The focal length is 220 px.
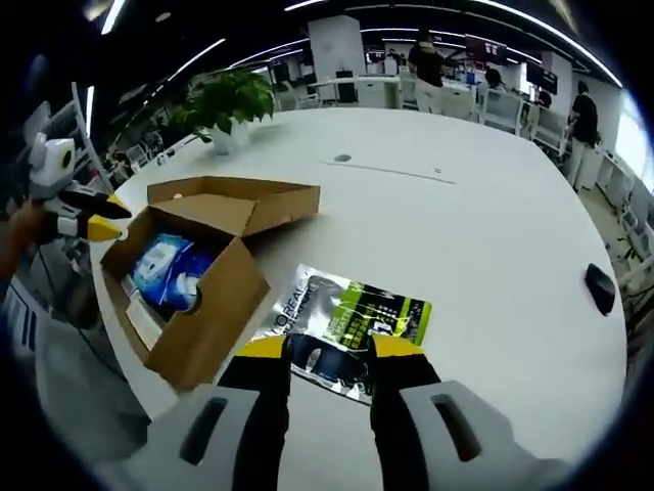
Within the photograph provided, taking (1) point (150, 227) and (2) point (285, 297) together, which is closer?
(2) point (285, 297)

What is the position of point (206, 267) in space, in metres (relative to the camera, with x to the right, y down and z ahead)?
(-0.144, 0.031, 0.227)

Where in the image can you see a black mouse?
(601, 288)

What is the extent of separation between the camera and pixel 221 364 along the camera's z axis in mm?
187

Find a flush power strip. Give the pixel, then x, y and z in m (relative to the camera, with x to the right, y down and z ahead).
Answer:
[438,171], at (0.228, -0.145, 0.387)

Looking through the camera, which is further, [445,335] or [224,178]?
[224,178]

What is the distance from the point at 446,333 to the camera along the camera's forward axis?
180mm

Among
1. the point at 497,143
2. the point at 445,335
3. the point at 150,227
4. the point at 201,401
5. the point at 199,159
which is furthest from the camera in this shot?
the point at 199,159

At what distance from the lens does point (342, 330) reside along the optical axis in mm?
202

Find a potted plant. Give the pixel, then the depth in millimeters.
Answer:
(230, 97), 503 millimeters

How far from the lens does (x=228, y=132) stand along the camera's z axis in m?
0.534

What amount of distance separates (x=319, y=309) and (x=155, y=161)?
1601 millimetres

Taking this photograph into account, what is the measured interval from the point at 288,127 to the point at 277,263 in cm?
68.3

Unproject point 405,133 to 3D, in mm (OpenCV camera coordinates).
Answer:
(230, -322, 557)

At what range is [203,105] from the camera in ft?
1.532

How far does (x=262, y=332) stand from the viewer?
0.209m

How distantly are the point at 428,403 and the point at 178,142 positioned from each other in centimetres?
191.1

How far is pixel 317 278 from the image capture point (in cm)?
25.1

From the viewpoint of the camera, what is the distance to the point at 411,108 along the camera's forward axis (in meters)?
2.361

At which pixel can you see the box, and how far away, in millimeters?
(209,319), 168 millimeters

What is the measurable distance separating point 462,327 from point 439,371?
0.175ft

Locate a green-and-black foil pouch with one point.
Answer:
(353,325)
